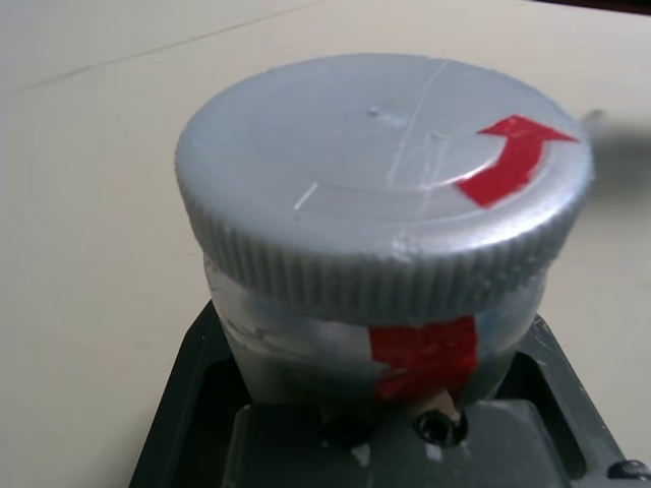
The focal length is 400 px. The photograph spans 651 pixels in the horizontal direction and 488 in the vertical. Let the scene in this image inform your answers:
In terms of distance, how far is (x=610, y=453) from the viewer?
63 millimetres

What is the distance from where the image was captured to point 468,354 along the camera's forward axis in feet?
0.202

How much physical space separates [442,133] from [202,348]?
62mm

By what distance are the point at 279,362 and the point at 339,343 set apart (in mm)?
12

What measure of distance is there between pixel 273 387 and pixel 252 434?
0.011 metres

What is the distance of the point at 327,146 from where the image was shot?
0.063 metres

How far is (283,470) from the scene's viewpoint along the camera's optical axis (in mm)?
55

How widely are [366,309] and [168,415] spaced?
0.044 m

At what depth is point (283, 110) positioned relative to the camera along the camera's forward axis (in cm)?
7.0

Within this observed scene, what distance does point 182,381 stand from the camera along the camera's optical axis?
7.7 centimetres

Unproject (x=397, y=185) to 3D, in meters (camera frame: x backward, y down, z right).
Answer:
(-0.056, -0.009, 0.010)

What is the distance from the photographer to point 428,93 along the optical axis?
7.3cm

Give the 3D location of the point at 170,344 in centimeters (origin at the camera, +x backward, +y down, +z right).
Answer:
(-16.1, 4.0, -6.3)

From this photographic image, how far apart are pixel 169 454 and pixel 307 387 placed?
0.026 meters

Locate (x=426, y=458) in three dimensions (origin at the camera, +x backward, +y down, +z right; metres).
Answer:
(-0.056, 0.030, 0.014)

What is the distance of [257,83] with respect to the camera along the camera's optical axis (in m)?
0.076

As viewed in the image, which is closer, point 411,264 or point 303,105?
point 411,264

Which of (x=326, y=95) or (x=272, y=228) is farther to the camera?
(x=326, y=95)

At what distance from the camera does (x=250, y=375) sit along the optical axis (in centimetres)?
7.4
